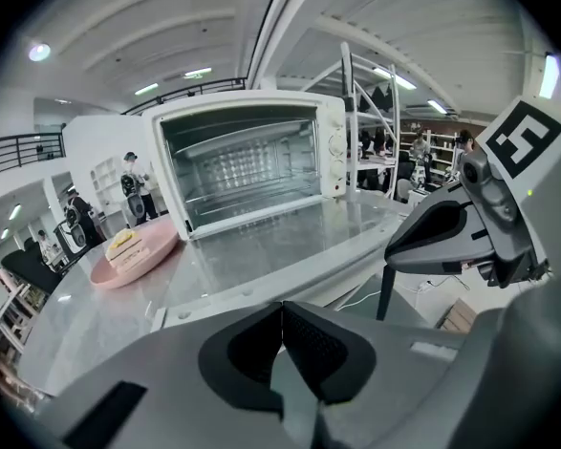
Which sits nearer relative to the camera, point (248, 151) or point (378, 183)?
point (248, 151)

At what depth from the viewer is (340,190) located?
37.1cm

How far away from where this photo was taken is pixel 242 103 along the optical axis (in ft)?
0.696

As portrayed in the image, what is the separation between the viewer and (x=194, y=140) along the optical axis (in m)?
0.263

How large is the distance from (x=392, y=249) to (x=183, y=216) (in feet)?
1.083

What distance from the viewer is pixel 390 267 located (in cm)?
13.2

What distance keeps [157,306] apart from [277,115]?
0.412 meters

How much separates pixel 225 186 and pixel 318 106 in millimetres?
364

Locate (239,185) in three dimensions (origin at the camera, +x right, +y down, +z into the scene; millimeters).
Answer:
(-142, -134, 483)

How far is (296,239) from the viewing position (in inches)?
9.93

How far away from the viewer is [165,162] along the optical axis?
20.1 cm

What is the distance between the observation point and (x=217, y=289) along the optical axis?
0.173m

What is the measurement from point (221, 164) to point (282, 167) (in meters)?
0.208

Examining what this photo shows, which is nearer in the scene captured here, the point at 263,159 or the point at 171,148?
the point at 171,148

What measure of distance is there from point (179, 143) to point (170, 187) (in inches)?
4.25

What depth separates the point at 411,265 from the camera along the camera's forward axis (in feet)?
0.333

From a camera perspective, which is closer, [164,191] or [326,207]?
[164,191]

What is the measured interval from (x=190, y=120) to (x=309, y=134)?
0.264m

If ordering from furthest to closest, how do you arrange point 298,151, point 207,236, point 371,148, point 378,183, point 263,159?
point 378,183 > point 371,148 > point 263,159 > point 298,151 > point 207,236

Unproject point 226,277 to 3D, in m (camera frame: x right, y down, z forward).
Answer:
(-0.079, 0.076, 0.194)

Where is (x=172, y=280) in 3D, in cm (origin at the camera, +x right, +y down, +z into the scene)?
(-17.9, 9.1, 19.8)

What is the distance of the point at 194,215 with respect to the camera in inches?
11.37

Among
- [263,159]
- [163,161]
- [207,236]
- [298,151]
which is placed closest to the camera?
[163,161]
